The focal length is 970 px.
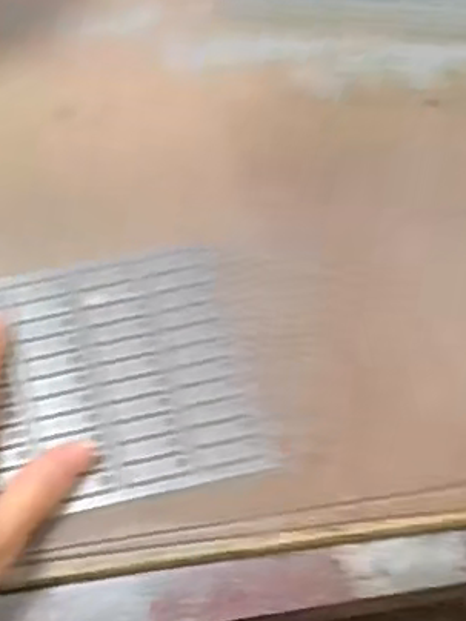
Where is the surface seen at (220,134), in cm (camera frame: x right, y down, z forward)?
(-0.7, -8.6, 50.0)

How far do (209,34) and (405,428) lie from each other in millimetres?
235

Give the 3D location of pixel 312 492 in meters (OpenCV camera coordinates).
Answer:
(0.033, 0.076, 0.402)

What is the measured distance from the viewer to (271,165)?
0.487 metres

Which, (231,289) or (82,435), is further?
(231,289)

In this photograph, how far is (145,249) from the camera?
464mm

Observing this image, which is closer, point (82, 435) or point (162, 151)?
point (82, 435)

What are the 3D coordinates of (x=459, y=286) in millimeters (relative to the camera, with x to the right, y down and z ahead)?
(103, -9, 465)

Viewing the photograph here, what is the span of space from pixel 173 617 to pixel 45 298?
0.155 metres

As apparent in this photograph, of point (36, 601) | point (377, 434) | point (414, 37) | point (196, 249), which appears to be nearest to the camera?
point (36, 601)

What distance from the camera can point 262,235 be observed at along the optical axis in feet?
1.534

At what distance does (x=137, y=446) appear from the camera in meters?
0.408

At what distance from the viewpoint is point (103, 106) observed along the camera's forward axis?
51.0 centimetres

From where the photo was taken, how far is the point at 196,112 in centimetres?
50.7

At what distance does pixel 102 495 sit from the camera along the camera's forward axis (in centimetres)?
39.2

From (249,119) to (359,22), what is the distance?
3.02 inches

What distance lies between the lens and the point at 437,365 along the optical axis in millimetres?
446

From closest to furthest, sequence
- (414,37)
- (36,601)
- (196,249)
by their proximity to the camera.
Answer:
(36,601) → (196,249) → (414,37)

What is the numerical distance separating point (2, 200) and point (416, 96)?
0.209m

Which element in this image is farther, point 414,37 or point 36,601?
point 414,37

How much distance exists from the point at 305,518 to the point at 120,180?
19.3 cm

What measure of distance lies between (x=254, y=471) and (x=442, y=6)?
0.268m

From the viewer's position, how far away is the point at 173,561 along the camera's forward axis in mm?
391
